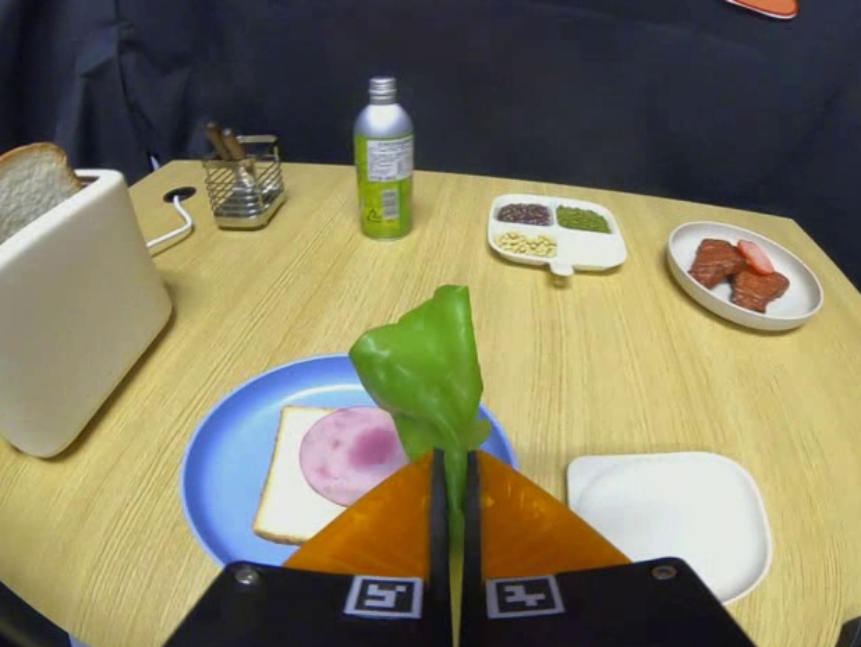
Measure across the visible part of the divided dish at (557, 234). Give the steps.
Actual size ≈ 16.3 cm
Edge pixels: (488, 229), (624, 243)
Size in the image = √((624 - 488)² + (243 - 229)²) = 137 px
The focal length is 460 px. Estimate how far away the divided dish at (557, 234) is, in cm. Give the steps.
Depth = focal length · actual size / size in the image = 460 · 16.3 / 137 = 54.7 cm
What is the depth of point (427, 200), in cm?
63.5
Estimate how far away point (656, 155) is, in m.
0.696
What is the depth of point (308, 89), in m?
0.764
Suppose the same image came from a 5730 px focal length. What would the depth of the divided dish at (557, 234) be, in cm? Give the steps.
Depth = focal length · actual size / size in the image = 5730 · 16.3 / 137 = 681.7 cm
